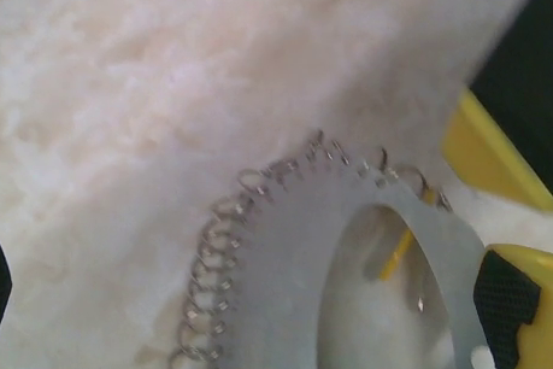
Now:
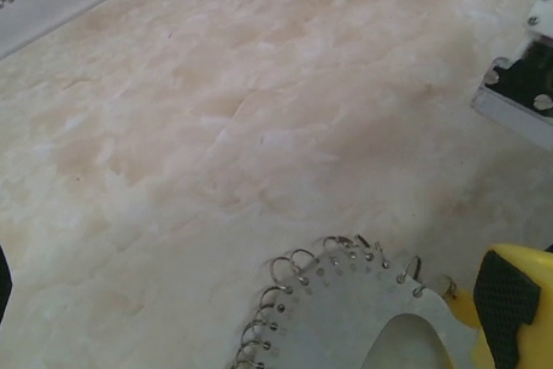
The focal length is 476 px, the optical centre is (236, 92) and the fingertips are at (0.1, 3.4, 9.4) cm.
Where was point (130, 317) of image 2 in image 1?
[56, 284]
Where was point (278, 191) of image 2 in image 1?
[194, 125]
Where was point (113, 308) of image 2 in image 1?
[37, 278]
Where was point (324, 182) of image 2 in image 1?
[240, 107]
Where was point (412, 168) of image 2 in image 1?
[326, 76]
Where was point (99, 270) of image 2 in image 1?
[18, 244]
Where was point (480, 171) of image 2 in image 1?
[394, 68]
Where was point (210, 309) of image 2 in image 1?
[138, 259]
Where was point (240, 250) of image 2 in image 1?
[161, 193]
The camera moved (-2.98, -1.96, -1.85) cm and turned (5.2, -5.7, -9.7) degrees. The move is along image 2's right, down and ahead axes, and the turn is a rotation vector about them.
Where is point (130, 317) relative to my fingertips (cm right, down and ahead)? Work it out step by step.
Match in image 1: (56, 284)
Lens distortion: small
With the camera's turn undone = (56, 284) rotated by (-5.2, 5.7, 9.7) degrees = (69, 298)
Disparity in x = 69 - 130 = -61 px
Pixels from centre = 69 - 236 = -167 px
Depth = (focal length * move right - pixels from centre * move ahead) / disparity = (476 * (-2.98) - (-167) * (-1.85)) / (-61) = (-1418.48 - 308.95) / (-61) = -1727.43 / (-61) = 28.3 cm
Right of the camera: about -6.4 cm
Down from the camera: about 13.6 cm
From the fingertips = (right, down, depth) - fingertips = (-6.4, 13.6, 28.3) - (0.1, 3.4, 9.4) = (-6.5, 10.2, 18.9) cm
Is that point where the fingertips would close? no
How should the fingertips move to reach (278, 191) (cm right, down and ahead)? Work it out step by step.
Match in image 1: (194, 125)
Lens distortion: small
With the camera's turn undone = (194, 125) rotated by (-5.2, 5.7, 9.7) degrees = (232, 165)
Disparity in x = 232 - 278 = -46 px
Pixels from centre = 232 - 236 = -4 px
Depth = (focal length * move right - pixels from centre * move ahead) / disparity = (476 * (-2.98) - (-4) * (-1.85)) / (-46) = (-1418.48 - 7.4) / (-46) = -1425.88 / (-46) = 31.0 cm
Right of the camera = (x - centre x) * depth / focal length = (278 - 236) * 31.0 / 476 = 2.7 cm
Down from the camera = (y - centre y) * depth / focal length = (191 - 92) * 31.0 / 476 = 6.4 cm
From the fingertips = (right, down, depth) - fingertips = (2.7, 6.4, 31.0) - (0.1, 3.4, 9.4) = (2.6, 3.0, 21.6) cm
Is that point where the fingertips would close? no
